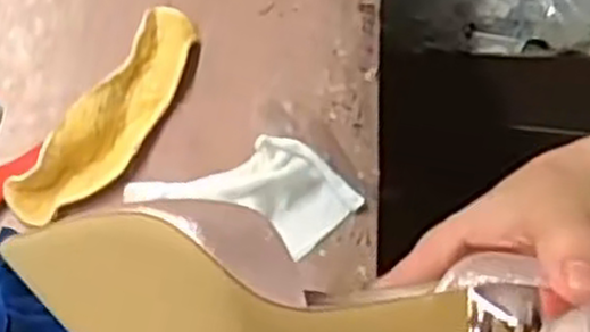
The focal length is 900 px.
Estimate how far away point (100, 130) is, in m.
0.634
